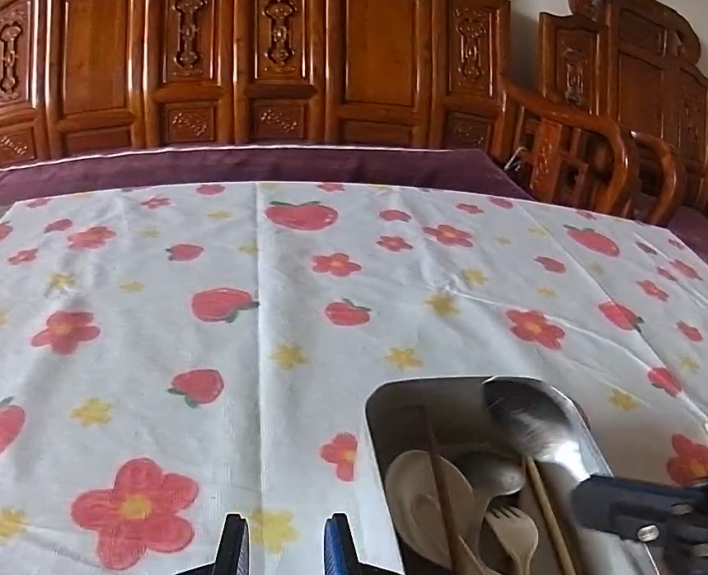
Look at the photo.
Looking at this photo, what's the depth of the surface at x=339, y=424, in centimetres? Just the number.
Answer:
29.9
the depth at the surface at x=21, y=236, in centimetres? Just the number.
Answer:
48.8
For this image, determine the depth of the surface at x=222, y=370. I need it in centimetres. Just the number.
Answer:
32.9
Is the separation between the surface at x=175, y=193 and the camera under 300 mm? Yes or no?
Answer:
No.
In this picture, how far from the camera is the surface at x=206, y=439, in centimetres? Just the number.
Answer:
27.6
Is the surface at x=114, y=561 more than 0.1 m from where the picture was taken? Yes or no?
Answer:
Yes.
